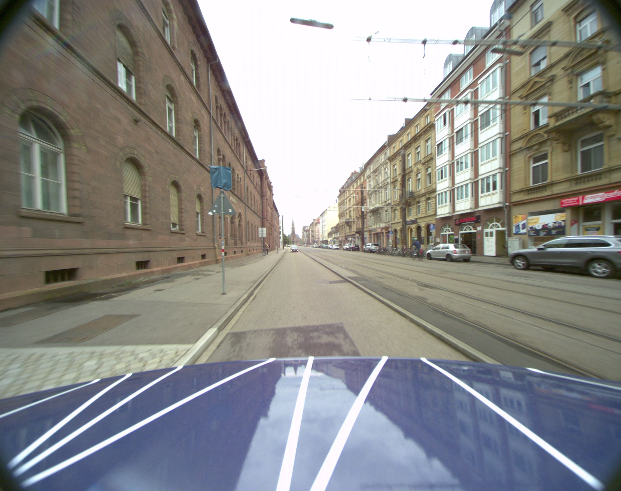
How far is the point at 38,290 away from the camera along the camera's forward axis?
533 centimetres

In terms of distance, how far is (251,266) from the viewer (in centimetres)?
1599

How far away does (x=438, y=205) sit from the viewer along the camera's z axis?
2465 centimetres

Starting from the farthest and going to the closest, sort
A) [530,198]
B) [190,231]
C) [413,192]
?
1. [413,192]
2. [530,198]
3. [190,231]

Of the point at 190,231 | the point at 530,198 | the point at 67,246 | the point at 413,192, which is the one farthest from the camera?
the point at 413,192

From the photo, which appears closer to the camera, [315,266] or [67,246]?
[67,246]

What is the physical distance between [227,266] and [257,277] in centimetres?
628

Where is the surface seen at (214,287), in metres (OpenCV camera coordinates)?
(-3.65, 1.50, 8.21)

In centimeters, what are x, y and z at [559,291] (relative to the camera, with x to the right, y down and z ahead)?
(746, 131, 656)

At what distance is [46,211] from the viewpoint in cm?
630

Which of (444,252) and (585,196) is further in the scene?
(444,252)

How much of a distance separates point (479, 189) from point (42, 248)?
1051 inches

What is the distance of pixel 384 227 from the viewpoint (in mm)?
39982

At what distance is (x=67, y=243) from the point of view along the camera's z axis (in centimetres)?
614

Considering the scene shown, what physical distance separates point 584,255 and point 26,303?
18.5 m

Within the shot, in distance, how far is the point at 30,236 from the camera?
5.27 m

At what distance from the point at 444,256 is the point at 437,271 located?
23.3ft

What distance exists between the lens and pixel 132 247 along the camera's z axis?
8634 millimetres

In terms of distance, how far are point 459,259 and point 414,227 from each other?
48.5 feet

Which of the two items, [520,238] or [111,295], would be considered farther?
[520,238]

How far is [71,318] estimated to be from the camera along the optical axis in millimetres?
4740

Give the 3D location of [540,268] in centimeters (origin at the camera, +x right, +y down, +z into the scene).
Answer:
(1126, 102, 1071)

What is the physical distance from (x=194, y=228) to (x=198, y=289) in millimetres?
7938
